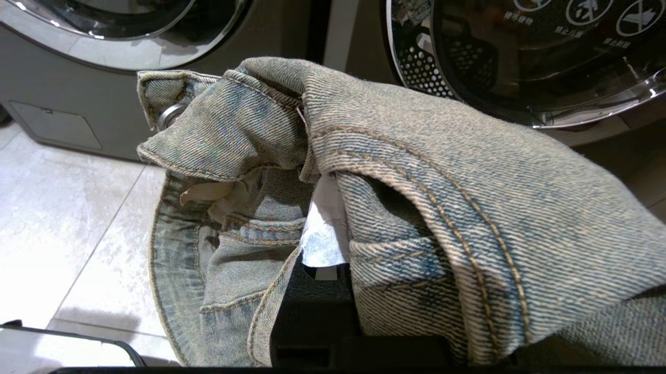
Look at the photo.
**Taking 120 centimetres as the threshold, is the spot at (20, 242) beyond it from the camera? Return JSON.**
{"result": false}

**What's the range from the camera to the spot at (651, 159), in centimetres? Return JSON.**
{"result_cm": 70.7}

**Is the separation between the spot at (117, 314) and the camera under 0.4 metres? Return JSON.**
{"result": false}

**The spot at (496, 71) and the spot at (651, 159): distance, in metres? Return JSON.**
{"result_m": 0.469}

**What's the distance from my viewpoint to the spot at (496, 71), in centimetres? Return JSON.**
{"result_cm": 53.4}

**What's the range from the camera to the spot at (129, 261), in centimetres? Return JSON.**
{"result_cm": 70.4}

